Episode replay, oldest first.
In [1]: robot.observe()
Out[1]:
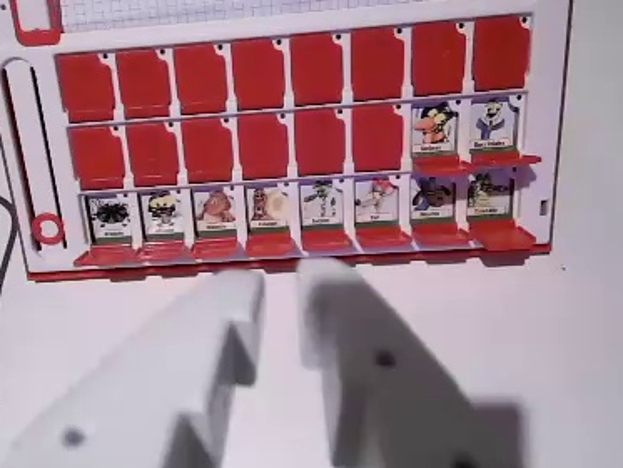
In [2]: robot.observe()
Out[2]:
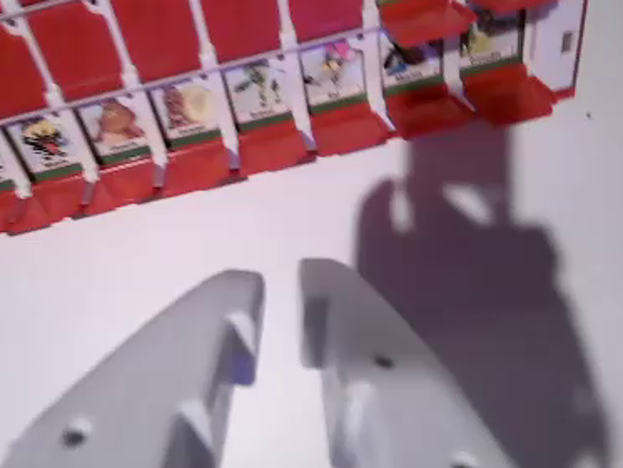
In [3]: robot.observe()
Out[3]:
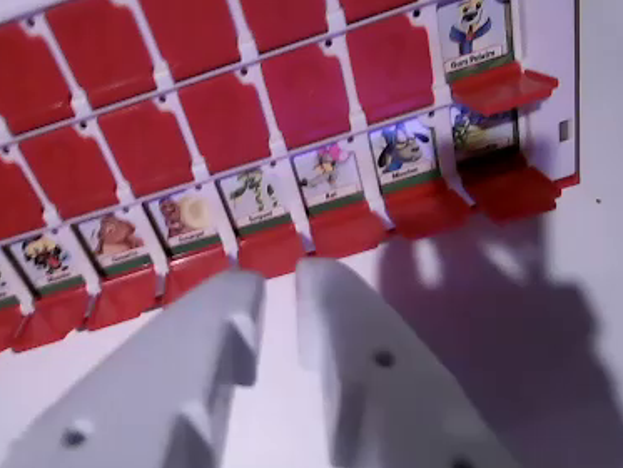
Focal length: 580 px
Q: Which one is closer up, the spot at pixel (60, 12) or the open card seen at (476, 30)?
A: The spot at pixel (60, 12)
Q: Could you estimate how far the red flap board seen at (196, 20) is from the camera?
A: 18.6 cm
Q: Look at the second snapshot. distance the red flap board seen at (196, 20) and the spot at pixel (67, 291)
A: 13.6 cm
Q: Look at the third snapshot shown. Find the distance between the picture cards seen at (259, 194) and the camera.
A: 23.7 cm
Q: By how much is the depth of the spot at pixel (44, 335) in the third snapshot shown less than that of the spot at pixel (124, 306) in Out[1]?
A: 11.2 cm
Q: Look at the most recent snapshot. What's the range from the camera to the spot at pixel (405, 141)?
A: 23.2 cm
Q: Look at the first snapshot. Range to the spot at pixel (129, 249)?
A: 32.9 cm
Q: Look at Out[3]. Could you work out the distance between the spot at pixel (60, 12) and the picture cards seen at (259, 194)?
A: 10.1 cm
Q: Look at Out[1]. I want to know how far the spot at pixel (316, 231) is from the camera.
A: 34.1 cm
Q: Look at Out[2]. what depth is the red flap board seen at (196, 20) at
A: 20.6 cm
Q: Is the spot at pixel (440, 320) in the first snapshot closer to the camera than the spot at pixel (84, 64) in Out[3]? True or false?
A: False
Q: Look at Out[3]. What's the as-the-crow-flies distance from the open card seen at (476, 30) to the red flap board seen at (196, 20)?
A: 10.0 cm
